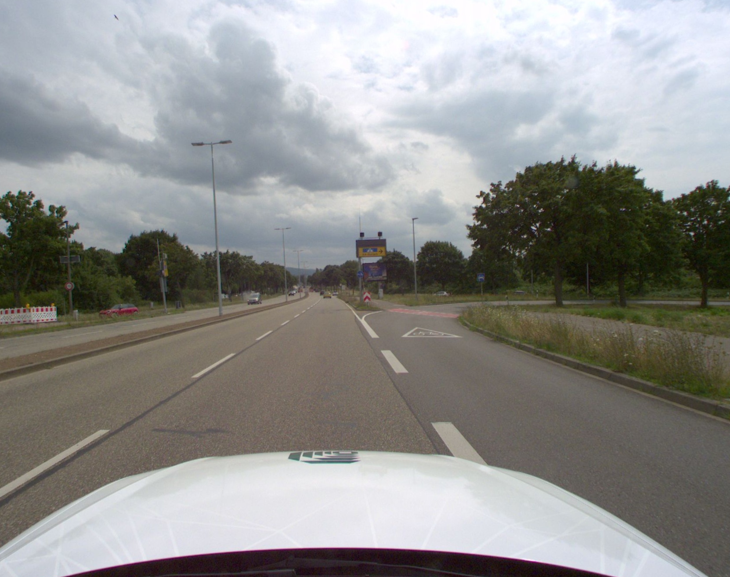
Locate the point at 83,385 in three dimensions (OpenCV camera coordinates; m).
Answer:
(-4.78, 1.61, 6.70)

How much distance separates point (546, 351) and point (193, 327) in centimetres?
1331

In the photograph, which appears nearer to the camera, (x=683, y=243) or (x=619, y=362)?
(x=619, y=362)

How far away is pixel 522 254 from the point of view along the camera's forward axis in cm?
3550

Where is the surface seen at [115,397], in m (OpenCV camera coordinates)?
(-3.68, 1.58, 5.86)

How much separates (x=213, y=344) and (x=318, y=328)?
220 inches

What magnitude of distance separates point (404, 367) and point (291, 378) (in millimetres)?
2341

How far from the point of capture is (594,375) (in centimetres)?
792

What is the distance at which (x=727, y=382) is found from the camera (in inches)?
245

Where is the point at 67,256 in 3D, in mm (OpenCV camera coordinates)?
(-27682, -2948, 36684)

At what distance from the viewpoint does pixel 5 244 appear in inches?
1326

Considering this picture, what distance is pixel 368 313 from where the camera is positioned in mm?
27732

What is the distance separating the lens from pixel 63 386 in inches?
261

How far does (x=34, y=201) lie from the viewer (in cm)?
3546

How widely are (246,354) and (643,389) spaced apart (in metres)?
7.76

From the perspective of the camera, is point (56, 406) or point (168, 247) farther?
point (168, 247)

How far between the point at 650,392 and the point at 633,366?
3.37 feet

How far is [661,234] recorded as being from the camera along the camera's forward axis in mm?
41717

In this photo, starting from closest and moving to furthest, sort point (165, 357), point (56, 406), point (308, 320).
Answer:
point (56, 406)
point (165, 357)
point (308, 320)

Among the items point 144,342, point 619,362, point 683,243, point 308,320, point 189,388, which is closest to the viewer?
point 189,388

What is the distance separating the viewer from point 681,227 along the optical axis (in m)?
45.1

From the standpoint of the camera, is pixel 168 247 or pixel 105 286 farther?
pixel 168 247

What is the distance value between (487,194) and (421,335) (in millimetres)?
27289
